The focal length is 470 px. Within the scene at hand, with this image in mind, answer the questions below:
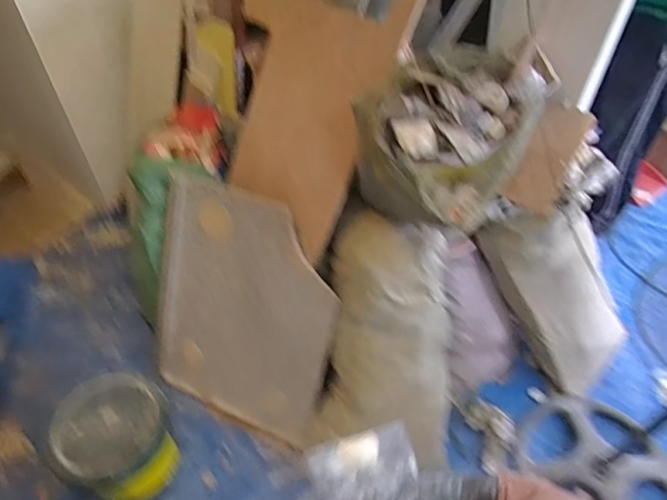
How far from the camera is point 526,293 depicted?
1541 millimetres

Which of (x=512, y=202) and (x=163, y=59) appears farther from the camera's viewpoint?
(x=163, y=59)

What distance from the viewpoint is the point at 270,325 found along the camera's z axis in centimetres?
147.2

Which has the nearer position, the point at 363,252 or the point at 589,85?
the point at 363,252

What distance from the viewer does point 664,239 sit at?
2256 mm

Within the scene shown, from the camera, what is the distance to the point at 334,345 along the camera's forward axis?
139.9 cm

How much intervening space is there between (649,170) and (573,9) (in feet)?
4.56

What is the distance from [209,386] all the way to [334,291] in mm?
604

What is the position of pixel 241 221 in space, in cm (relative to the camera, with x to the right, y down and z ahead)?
(-27.1, -8.4, 138.7)

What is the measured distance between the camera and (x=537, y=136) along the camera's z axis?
52.81 inches

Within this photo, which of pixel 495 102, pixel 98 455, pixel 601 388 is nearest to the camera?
pixel 495 102

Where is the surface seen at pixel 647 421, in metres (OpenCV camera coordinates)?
(1.070, 0.584, 1.593)

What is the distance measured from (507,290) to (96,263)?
67.33 inches

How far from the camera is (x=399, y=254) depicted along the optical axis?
123.9cm

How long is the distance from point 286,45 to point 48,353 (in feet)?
4.69

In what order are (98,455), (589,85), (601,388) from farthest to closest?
(601,388), (589,85), (98,455)

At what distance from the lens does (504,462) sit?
1493mm

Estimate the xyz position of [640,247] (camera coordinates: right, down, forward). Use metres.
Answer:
(1.465, -0.009, 2.226)

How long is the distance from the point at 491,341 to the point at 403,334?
55.3 centimetres

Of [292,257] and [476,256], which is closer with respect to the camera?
[292,257]

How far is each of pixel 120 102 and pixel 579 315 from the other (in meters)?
1.90

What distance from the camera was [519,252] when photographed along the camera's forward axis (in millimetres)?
1461

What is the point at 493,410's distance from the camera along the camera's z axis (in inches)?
60.30
